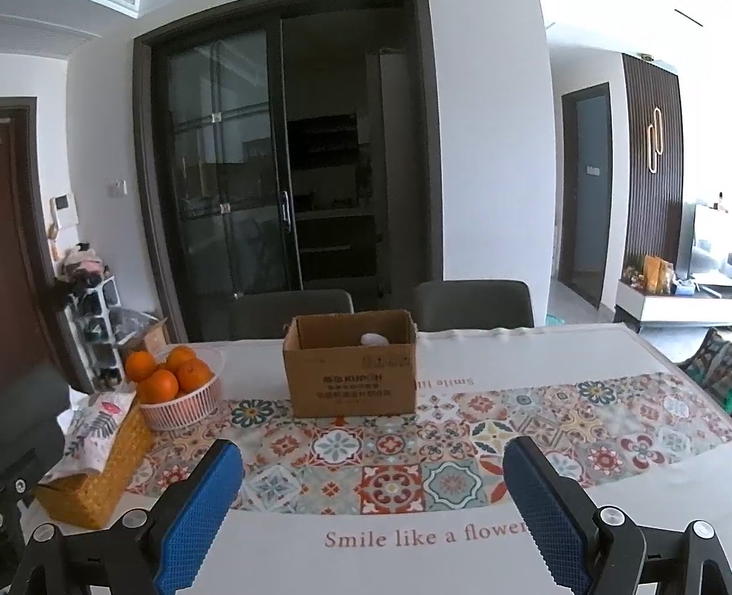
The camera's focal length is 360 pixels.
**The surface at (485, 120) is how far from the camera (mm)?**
1530 millimeters

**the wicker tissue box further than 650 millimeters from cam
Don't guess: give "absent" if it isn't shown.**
No

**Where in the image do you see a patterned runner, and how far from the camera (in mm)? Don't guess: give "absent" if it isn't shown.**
(425, 455), 549 millimeters

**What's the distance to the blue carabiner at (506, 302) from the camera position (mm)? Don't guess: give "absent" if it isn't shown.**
absent

